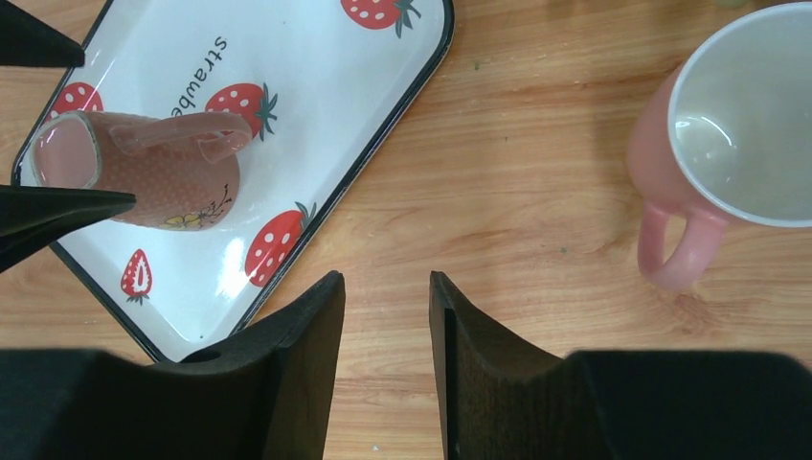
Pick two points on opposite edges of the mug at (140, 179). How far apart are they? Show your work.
Real size ≈ 7.2 cm
Endpoints: (140, 226), (141, 116)
Apparent size = sqrt((141 - 140)^2 + (226 - 116)^2) = 110 px
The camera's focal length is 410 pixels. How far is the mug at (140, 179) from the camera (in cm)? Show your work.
Distance = focal length * real size / apparent size = 410 * 7.2 / 110 = 26.8 cm
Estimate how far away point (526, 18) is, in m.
0.272
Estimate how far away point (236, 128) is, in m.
0.270
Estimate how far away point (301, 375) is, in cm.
8.5
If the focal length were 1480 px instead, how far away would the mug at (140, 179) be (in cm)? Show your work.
Distance = focal length * real size / apparent size = 1480 * 7.2 / 110 = 96.9 cm
